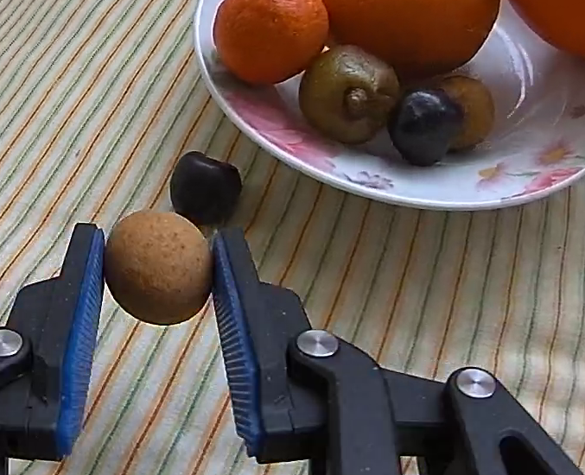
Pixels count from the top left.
Which has more distance from the camera: the round brown fruit located at (159,267) or the mandarin located at (270,29)? The mandarin.
please estimate depth for the flowered plate located at (572,150) 15.9 cm.
Which of the point at (47,410) or the dark plum located at (205,185) is the shorter distance from the camera? The point at (47,410).
Roughly how far is the round brown fruit located at (159,267) from the mandarin located at (270,29) in the actual scene? 8.7 cm.
Relative to the camera, is the point at (398,135) nearer than the point at (66,196)? Yes or no? Yes.
Find the distance between the point at (485,282) and the camera. 17.1 cm.
Can you estimate how far the point at (66,196) is from the flowered plate located at (572,150)? 18.5 cm.
What depth does the camera see the point at (179,225) at? 11.7 cm.
